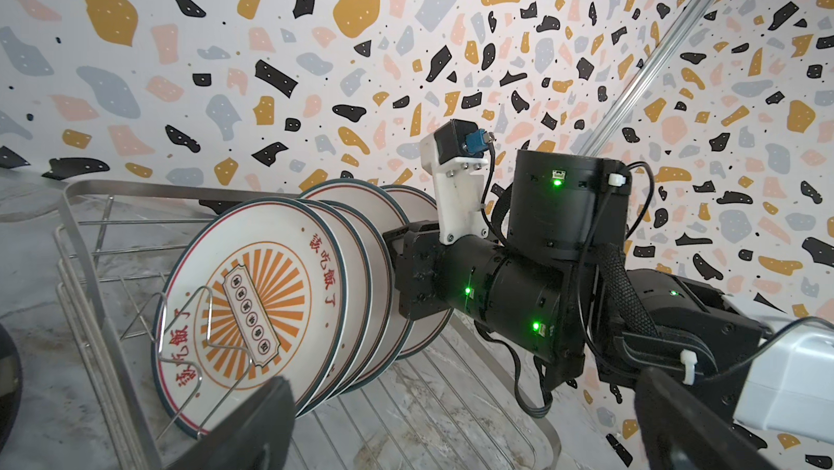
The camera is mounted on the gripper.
[request] Would a gripper starting at the left edge of the image have less or more risk of hitting the plate at pixel (263, 256) than one at the right edge?
[reply] more
[request] If you stood in front of the camera, facing it, which way, left or right, would you turn your head to look straight at the plate at pixel (263, 256)?
[reply] right
